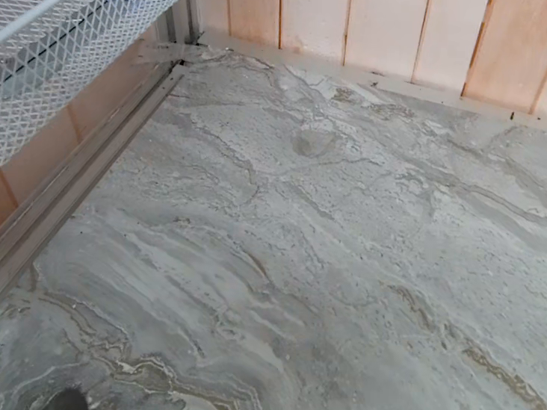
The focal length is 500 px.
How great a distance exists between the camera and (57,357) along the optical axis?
0.30 m

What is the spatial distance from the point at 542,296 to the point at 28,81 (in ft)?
0.99

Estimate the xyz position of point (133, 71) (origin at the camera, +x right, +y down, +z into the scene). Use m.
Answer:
(-0.120, -0.112, 0.450)

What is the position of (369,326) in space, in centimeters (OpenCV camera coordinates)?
(5.8, 6.4, 30.2)

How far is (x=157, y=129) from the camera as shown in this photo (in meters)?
0.40

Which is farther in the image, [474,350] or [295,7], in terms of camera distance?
[295,7]

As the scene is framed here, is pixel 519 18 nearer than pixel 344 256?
No

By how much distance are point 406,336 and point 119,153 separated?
0.779ft

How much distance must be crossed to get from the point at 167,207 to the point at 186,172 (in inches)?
1.25

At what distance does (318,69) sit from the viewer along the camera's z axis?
1.483 ft

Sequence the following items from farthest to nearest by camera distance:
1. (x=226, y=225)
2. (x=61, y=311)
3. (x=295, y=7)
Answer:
(x=295, y=7)
(x=226, y=225)
(x=61, y=311)

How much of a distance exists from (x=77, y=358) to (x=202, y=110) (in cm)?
19.4

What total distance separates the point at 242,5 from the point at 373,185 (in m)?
0.23

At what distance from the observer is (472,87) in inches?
17.55

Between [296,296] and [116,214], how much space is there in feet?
0.43

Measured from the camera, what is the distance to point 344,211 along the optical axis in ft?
1.15

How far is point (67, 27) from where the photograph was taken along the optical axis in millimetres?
240

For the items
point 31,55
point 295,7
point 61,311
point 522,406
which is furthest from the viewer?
point 295,7

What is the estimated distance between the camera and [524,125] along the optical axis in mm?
401

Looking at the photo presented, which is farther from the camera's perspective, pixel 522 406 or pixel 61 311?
pixel 61 311

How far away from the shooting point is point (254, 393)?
28.3 cm

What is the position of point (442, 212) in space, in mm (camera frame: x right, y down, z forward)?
(121, 4, 349)

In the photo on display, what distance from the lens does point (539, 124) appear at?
403mm
